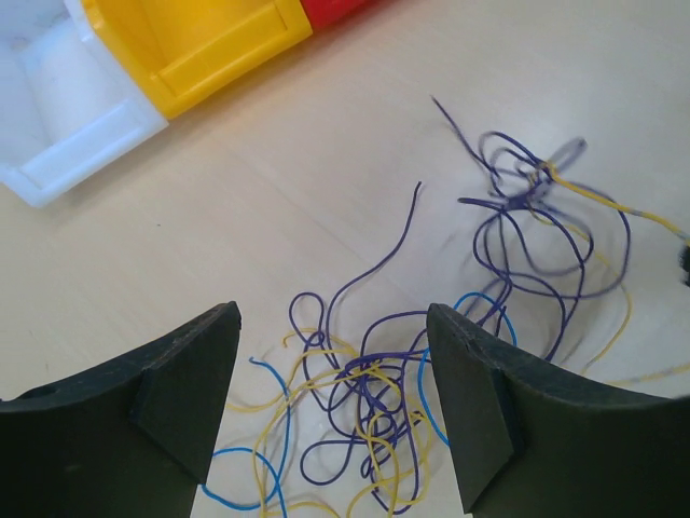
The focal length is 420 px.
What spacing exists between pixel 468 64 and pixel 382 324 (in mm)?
187

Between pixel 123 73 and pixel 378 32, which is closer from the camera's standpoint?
pixel 123 73

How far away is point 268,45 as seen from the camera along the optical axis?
0.933 ft

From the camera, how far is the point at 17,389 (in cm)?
32.2

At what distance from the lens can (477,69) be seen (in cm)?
28.7

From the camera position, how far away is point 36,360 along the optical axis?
12.72 inches

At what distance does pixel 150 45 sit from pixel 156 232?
143 mm

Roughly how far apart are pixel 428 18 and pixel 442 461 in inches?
11.74

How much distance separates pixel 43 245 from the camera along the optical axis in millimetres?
339

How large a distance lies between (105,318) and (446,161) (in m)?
0.275

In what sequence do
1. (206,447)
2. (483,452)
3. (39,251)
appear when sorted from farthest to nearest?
(39,251) > (206,447) > (483,452)

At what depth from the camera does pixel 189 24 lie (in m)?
0.340

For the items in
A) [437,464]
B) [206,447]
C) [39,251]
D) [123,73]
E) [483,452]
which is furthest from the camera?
[39,251]

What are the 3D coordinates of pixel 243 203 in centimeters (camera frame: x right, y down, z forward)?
(-7.7, -4.5, 30.8)

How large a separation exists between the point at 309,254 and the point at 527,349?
151mm

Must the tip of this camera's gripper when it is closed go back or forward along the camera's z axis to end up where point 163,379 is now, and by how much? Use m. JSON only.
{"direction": "back", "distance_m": 0.058}

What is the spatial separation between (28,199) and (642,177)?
418mm

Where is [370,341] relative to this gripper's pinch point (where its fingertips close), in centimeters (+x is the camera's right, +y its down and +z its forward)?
(2.0, 3.3, 12.3)

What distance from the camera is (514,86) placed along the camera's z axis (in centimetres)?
28.0

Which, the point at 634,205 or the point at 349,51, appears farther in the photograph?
the point at 349,51

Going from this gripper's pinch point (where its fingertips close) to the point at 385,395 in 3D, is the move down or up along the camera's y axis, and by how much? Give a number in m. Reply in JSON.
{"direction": "down", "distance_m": 0.065}

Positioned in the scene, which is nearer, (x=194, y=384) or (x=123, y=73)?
(x=194, y=384)

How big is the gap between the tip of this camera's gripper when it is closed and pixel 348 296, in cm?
13.1

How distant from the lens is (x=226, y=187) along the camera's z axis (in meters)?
0.312

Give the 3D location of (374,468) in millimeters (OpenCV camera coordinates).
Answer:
(16, 125, 258)

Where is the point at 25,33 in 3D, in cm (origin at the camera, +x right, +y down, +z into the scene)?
(-28.1, -20.1, 36.4)

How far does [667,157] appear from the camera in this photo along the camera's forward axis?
0.829 ft
